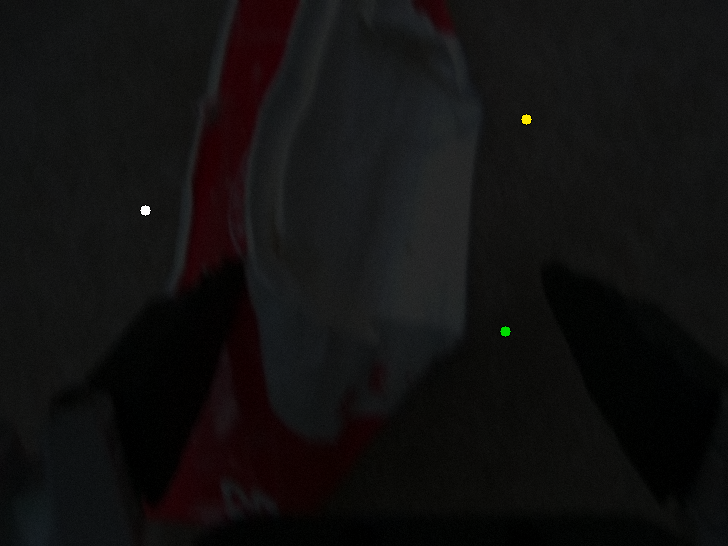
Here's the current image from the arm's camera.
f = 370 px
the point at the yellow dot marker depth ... 12.8cm.
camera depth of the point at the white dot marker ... 13.1cm.
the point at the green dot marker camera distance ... 11.7cm.
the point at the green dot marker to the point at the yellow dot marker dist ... 5.7cm.
